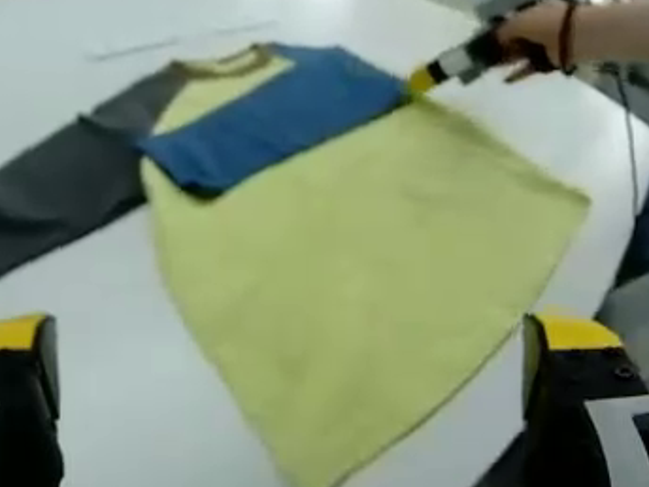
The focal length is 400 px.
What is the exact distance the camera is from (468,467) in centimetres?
19.2

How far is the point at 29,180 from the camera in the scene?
0.856 feet

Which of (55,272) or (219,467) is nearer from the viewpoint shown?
(219,467)

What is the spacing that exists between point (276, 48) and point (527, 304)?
42.4cm

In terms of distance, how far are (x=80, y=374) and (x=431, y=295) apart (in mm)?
224

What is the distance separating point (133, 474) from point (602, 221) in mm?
438

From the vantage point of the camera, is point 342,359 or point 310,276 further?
point 310,276

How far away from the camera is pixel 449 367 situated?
0.23m

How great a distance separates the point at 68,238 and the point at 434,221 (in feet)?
0.91

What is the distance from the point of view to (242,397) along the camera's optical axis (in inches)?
8.08

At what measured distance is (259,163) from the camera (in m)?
0.32

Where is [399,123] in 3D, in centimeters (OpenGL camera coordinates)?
(7.9, 12.2, -40.0)

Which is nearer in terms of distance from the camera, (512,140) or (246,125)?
(246,125)

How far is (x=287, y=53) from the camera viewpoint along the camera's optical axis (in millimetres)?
467

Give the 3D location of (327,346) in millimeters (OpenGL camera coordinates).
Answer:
(2, -61, -233)

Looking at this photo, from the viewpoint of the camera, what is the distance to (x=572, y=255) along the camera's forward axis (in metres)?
0.31

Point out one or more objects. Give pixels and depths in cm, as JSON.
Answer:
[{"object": "grey sleeve", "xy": [8, 208], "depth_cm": 23.5}, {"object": "yellow T-shirt", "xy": [368, 255], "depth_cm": 28.2}]

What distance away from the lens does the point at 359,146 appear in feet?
1.19
